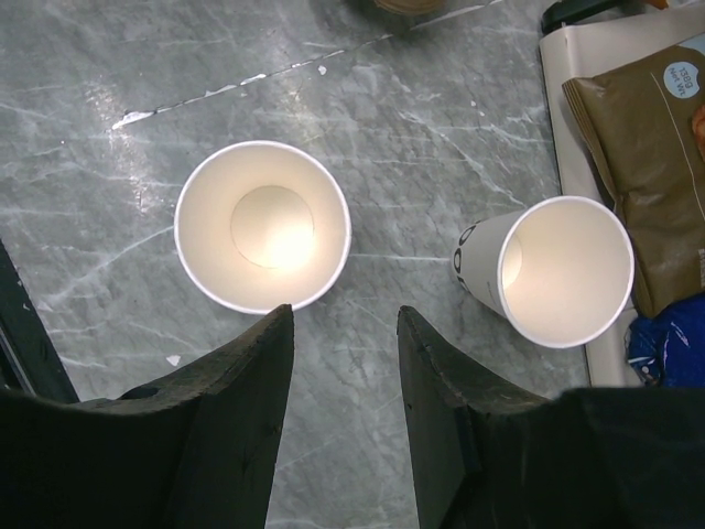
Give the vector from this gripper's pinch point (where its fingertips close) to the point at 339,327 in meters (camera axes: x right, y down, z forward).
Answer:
(-0.011, 0.034, 0.194)

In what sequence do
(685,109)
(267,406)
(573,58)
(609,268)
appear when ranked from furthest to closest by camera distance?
1. (573,58)
2. (685,109)
3. (609,268)
4. (267,406)

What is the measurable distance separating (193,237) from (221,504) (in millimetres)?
174

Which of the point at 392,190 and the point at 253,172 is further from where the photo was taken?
the point at 392,190

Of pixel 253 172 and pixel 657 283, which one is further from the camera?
pixel 657 283

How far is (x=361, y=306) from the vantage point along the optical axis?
34.4 cm

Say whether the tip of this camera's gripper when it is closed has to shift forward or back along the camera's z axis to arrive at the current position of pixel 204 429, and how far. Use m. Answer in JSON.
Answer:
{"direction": "back", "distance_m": 0.082}

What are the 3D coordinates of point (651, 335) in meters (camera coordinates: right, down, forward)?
(0.227, 0.057, 0.334)

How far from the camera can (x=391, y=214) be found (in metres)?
0.34

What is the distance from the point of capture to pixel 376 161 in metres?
0.34

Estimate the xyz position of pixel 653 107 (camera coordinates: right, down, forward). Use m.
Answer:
(0.206, -0.108, 0.301)

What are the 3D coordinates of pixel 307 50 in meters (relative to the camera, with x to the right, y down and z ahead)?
(-0.039, -0.157, 0.320)

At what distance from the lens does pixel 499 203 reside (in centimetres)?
35.5

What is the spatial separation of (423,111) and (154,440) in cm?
32.7

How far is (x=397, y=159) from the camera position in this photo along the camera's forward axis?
1.110 ft

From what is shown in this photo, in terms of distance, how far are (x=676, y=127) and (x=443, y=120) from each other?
0.16 metres

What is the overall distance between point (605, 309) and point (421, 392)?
0.22 m

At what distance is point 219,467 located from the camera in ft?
0.24

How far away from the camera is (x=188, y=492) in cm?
6.4

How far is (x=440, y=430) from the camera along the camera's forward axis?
0.07 m

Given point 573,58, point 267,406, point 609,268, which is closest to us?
point 267,406

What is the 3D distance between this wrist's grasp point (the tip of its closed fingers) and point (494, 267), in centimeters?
12.9

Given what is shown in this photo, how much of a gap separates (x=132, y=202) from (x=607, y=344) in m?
0.39

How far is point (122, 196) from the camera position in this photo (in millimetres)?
309

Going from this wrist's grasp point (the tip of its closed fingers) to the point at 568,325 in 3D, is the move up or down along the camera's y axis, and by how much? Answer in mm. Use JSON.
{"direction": "down", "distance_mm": 22}

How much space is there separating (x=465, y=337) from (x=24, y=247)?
0.34 metres
